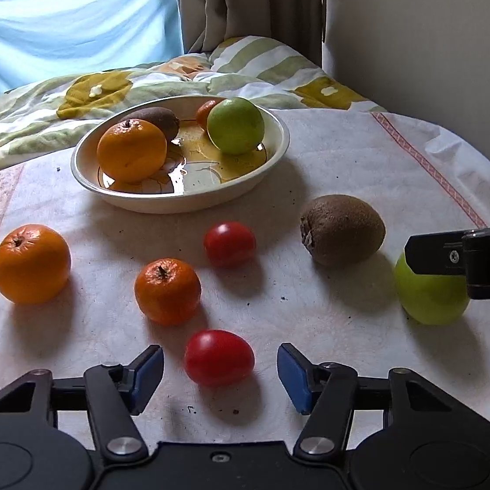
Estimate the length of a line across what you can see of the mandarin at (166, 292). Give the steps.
Real span ≈ 3.7 cm
Endpoints: (138, 305), (198, 278)
Span in pixels = √((198 - 138)² + (305 - 278)²) = 66 px
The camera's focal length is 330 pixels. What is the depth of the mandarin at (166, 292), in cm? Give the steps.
Depth = focal length · real span / span in pixels = 330 · 3.7 / 66 = 18.5 cm
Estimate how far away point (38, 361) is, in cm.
17.9
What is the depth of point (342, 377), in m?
0.093
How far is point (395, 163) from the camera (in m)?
0.299
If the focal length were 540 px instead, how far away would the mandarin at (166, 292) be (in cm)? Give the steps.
Depth = focal length · real span / span in pixels = 540 · 3.7 / 66 = 30.3 cm
